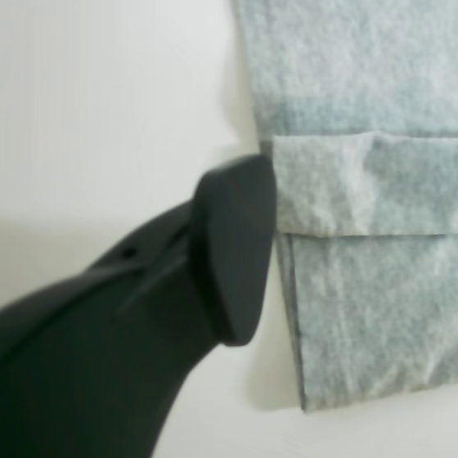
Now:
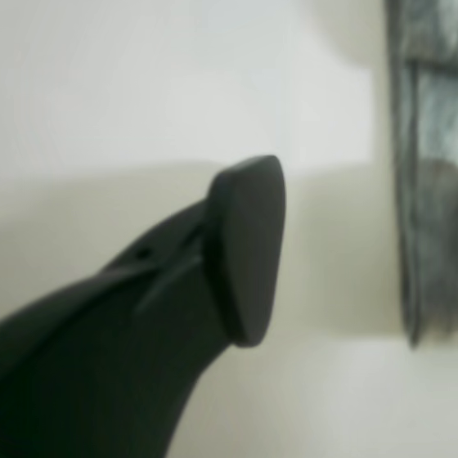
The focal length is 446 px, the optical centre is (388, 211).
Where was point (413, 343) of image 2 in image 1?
[305, 413]
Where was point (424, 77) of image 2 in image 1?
[296, 242]
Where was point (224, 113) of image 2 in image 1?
hidden
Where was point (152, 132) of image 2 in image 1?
hidden
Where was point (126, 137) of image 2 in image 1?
hidden
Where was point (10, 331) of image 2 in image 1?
on the gripper
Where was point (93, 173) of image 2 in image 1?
hidden
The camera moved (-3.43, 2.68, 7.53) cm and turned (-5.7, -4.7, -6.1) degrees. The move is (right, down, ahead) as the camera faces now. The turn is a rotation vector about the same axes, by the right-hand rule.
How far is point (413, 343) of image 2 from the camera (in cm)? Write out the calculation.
Match in image 1: (305, 413)
Lens distortion: small
With the camera's turn undone = (305, 413) rotated by (5.7, 4.7, 6.1) degrees = (327, 352)
Parallax in x = 327 − 413 = -86 px
Pixels from centre = 327 − 388 = -61 px
Depth = (focal length × move right − pixels from centre × move ahead) ÷ parallax = (446 × (-3.43) − (-61) × 7.53) ÷ (-86) = (-1529.78 − (-459.33)) ÷ (-86) = -1070.45 ÷ (-86) = 12.4 cm
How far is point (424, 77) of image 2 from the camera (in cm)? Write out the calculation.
Match in image 1: (296, 242)
Lens distortion: small
With the camera's turn undone = (296, 242) rotated by (5.7, 4.7, 6.1) degrees = (333, 190)
Parallax in y = 190 − 77 = 113 px
Pixels from centre = 190 − 211 = -21 px
Depth = (focal length × move down − pixels from centre × move ahead) ÷ parallax = (446 × 2.68 − (-21) × 7.53) ÷ 113 = (1195.28 − (-158.13)) ÷ 113 = 1353.41 ÷ 113 = 12.0 cm
